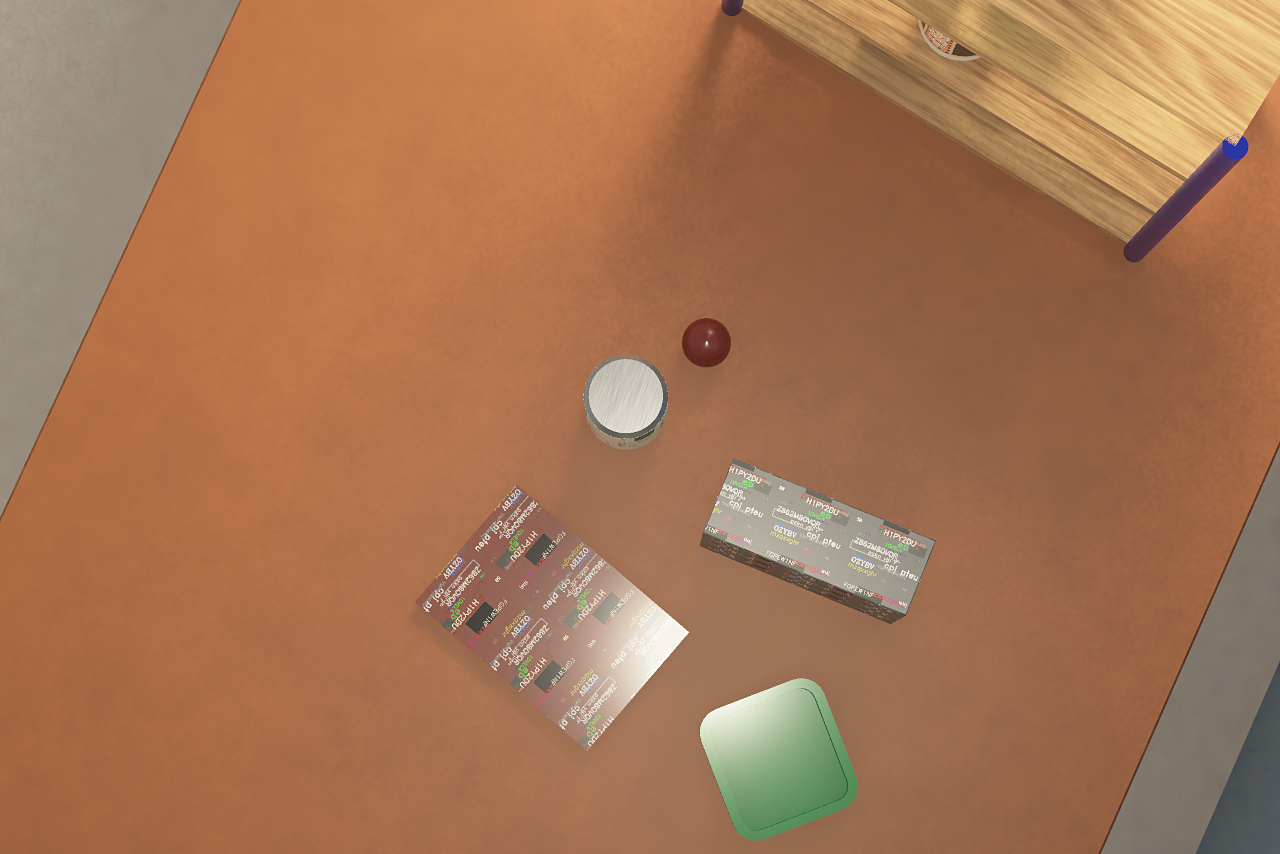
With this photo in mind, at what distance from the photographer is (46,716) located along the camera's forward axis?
130.72 inches

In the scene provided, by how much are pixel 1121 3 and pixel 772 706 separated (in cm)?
77.0

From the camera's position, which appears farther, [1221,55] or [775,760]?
[775,760]

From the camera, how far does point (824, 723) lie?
10.860 ft

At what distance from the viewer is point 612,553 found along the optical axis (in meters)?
3.330

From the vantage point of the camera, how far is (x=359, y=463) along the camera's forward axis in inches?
131.35

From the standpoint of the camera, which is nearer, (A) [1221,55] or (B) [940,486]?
(A) [1221,55]

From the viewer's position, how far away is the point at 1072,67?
296.8cm

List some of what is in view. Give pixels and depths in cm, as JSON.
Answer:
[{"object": "ball", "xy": [706, 342], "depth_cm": 330.4}, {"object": "book", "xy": [551, 617], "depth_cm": 331.6}]

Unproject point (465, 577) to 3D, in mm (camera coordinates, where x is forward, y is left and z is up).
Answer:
(3318, 140, -121)

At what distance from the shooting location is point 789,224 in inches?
131.95

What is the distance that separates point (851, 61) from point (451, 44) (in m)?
0.326

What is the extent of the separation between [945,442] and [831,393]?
10.0cm

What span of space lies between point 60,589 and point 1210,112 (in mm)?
1070

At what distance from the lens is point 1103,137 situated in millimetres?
3152

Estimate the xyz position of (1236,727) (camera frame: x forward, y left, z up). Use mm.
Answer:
(3999, -578, -291)

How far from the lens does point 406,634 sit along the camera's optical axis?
332.5cm
